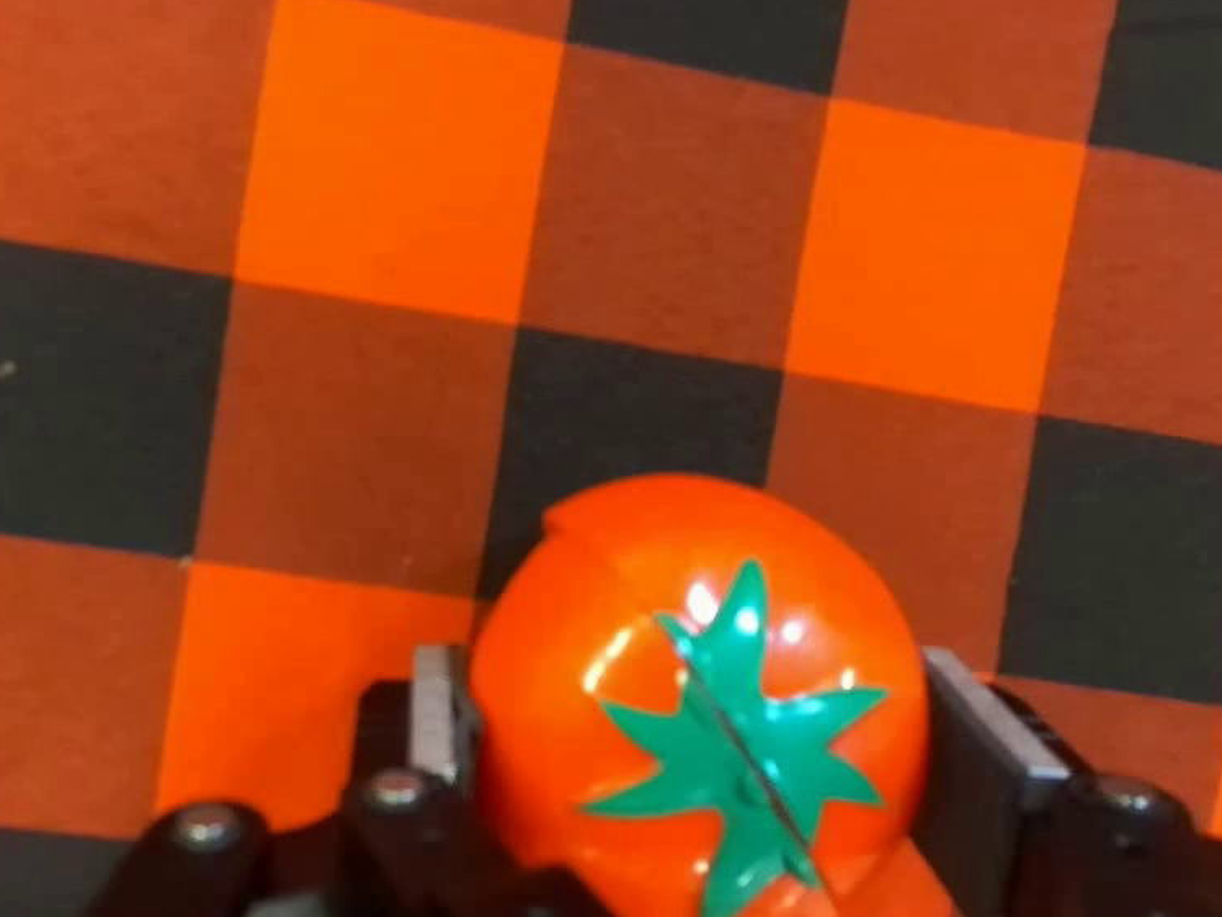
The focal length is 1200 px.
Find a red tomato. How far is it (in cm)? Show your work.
Position in the image: (549, 693)
Endpoints: (510, 582), (893, 849)
Span in the image = √((893 - 510)² + (849 - 582)²) = 467 px
Actual span ≈ 5.9 cm
Distance from the camera = focal length × actual span / span in the image = 1200 × 5.9 / 467 = 15.2 cm
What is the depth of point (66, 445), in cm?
17.2
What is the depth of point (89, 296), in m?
0.172
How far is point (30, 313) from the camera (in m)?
0.171
